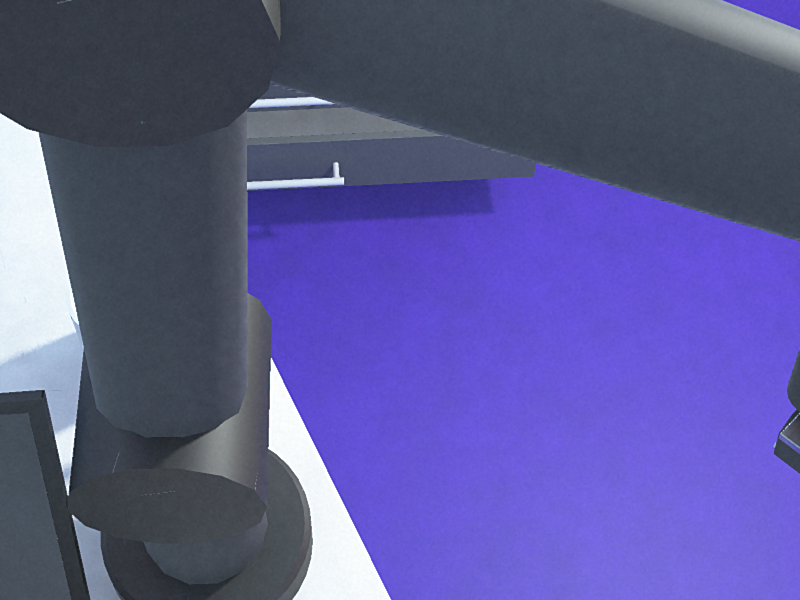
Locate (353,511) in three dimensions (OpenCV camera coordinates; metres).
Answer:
(-0.064, 0.292, 1.919)

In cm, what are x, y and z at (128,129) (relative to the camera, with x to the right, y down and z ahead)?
(-8.6, -5.4, 44.1)

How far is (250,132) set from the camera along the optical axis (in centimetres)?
206.2

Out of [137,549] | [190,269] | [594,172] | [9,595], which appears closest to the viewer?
[594,172]

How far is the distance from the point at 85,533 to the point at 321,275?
1.221 m

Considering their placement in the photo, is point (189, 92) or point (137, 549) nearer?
point (189, 92)

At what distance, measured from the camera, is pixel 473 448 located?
6.464 ft

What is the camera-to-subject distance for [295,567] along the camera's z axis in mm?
865

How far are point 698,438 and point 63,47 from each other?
1.684 meters

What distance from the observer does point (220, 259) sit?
563 millimetres

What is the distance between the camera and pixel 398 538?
190.0 centimetres

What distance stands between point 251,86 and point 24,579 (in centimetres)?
47.7

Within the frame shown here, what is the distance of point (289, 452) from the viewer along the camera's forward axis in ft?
3.089

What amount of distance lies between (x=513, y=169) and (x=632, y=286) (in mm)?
272

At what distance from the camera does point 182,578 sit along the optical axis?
85.3cm

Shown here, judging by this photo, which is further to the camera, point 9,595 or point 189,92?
point 9,595

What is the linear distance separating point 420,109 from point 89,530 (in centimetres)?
53.7

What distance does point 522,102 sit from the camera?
1.531 feet

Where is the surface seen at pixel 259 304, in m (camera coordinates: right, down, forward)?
(-0.075, 0.002, 0.745)

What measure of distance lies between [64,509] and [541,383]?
1.307 metres

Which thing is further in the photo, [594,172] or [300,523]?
[300,523]

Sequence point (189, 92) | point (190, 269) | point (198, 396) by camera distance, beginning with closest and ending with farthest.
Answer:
1. point (189, 92)
2. point (190, 269)
3. point (198, 396)

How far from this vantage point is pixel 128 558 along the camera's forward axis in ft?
2.837
